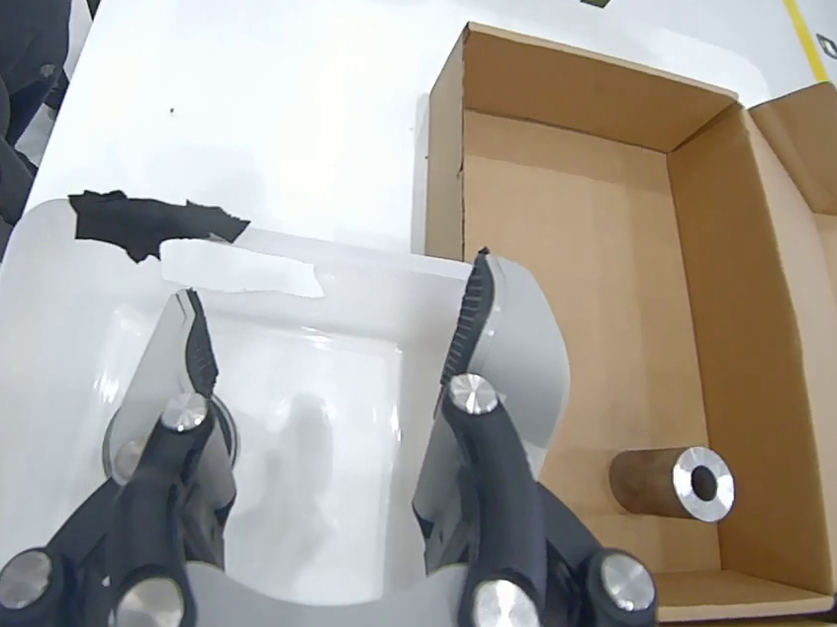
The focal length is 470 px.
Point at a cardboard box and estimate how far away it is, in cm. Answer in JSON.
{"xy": [697, 242], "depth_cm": 33.7}
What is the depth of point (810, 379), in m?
0.259
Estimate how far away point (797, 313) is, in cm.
27.0
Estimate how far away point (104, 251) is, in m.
0.213
